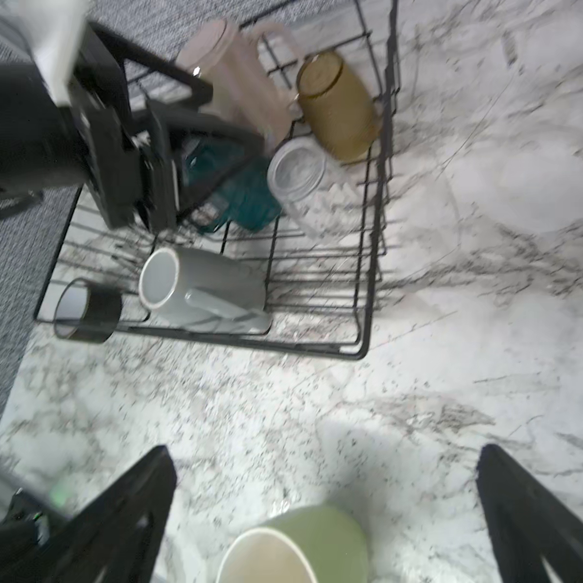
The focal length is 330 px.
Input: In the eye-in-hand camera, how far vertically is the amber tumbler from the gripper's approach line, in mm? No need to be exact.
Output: Roughly 93 millimeters up.
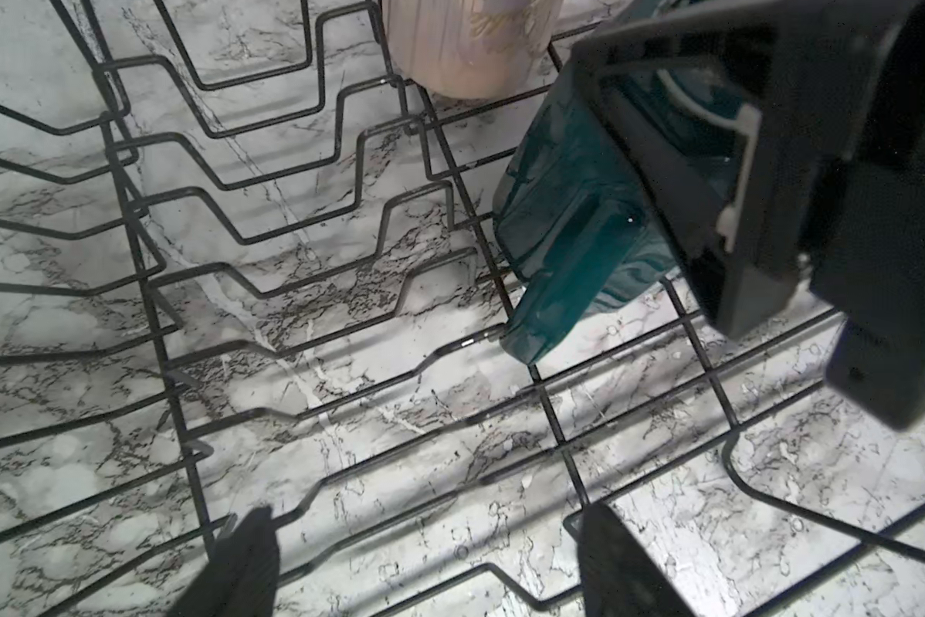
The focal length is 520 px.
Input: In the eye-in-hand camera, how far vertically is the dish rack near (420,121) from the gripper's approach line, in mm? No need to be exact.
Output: Roughly 17 millimeters up.
